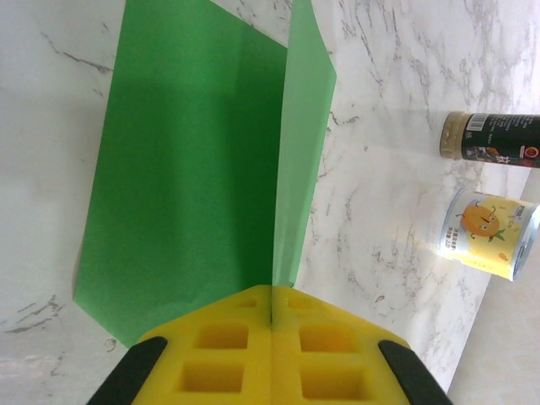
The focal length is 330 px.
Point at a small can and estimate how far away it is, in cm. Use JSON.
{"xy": [484, 234], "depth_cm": 29.1}
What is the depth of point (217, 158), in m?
0.12
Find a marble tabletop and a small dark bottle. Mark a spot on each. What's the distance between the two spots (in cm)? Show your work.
Marble tabletop: pixel (396, 101), depth ~ 20.0 cm
Small dark bottle: pixel (494, 140), depth ~ 23.3 cm
Gap in the image plane ~ 8.5 cm
Depth gap = 23.3 - 20.0 = 3.3 cm
Distance = sqrt(gap in the image plane**2 + depth gap**2) = sqrt(8.5**2 + 3.3**2) = 9.1 cm
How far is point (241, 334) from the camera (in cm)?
7.0
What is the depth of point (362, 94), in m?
0.17
